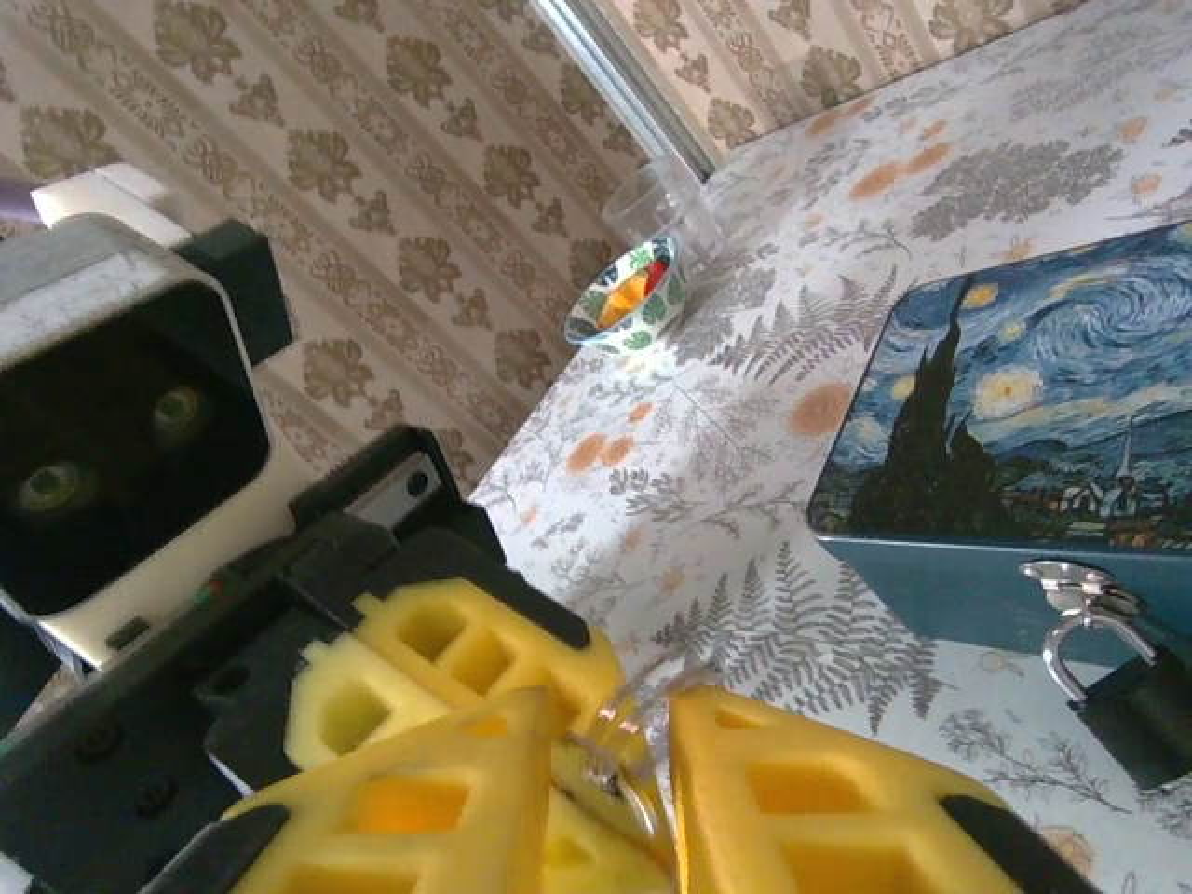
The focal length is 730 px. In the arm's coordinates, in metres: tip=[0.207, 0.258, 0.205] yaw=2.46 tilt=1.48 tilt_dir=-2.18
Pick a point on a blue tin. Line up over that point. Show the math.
Blue tin: pixel (1015, 433)
Where the gripper would land: below the picture
Offset right in the picture ≈ 0.075 m
Offset up in the picture ≈ 0.135 m
Picture right, in the arm's axes = (cos(yaw), sin(yaw)) = (cos(2.46), sin(2.46)) = (-0.777, 0.630)
Picture up, in the arm's axes = (-sin(yaw), cos(yaw)) = (-0.630, -0.777)
Move = offset right * picture right + offset up * picture up = 0.075 * (-0.777, 0.630) + 0.135 * (-0.630, -0.777) = (-0.143, -0.058) m
Goal = tip + move = (0.207, 0.258) + (-0.143, -0.058) = (0.064, 0.200) m
Distance to move = sqrt((-0.143)^2 + (-0.058)^2) = 0.154 m
Lined up before the move (within 0.02 m)? 0.154 >= 0.02, so no
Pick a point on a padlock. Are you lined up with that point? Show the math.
Padlock: pixel (1137, 708)
Where the gripper would land: below the picture
Offset right in the picture ≈ 0.056 m
Offset up in the picture ≈ 0.070 m
Picture right, in the arm's axes = (cos(yaw), sin(yaw)) = (cos(2.46), sin(2.46)) = (-0.777, 0.630)
Picture up, in the arm's axes = (-sin(yaw), cos(yaw)) = (-0.630, -0.777)
Move = offset right * picture right + offset up * picture up = 0.056 * (-0.777, 0.630) + 0.070 * (-0.630, -0.777) = (-0.088, -0.019) m
Goal = tip + move = (0.207, 0.258) + (-0.088, -0.019) = (0.119, 0.239) m
Distance to move = sqrt((-0.088)^2 + (-0.019)^2) = 0.090 m
Lined up (within 0.02 m)? 0.090 >= 0.02, so no
